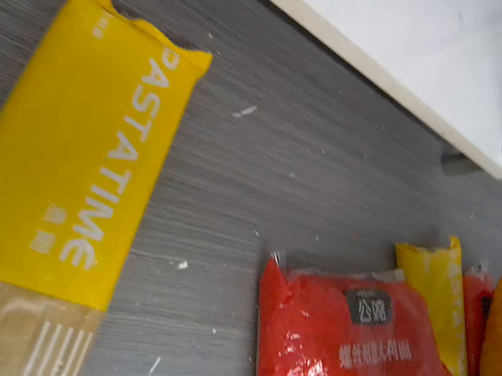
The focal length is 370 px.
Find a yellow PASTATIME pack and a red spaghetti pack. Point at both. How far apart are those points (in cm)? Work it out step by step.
Yellow PASTATIME pack: pixel (44, 209), depth: about 17.3 cm
Red spaghetti pack: pixel (344, 331), depth: about 25.5 cm
Gap across the image: about 18.1 cm
Depth gap = 25.5 - 17.3 = 8.2 cm
Total distance = sqrt(gap across the image^2 + depth gap^2) = sqrt(18.1^2 + 8.2^2) = 19.9 cm
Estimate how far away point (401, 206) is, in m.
0.378
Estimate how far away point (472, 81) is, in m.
0.357
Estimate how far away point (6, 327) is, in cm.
16.3
